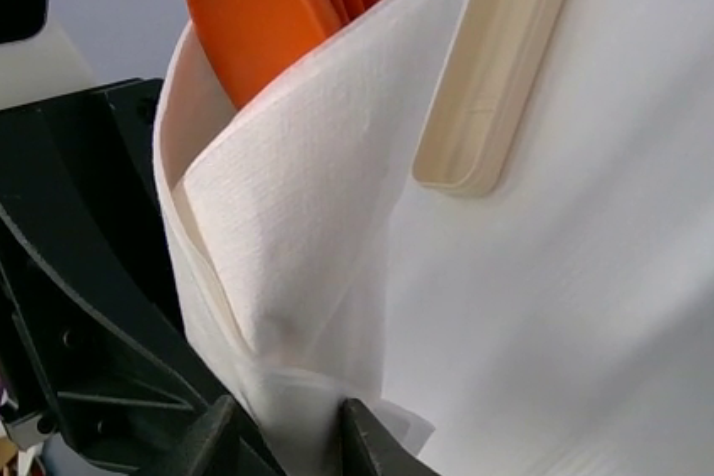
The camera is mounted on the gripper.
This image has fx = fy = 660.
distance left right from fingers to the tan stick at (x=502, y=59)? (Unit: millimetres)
right: 100mm

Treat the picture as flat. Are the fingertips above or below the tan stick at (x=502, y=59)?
below

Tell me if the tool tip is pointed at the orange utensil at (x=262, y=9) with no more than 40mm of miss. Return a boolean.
false

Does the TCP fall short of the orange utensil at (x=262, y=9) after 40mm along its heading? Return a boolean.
false

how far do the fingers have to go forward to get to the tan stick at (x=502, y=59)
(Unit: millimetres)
225mm

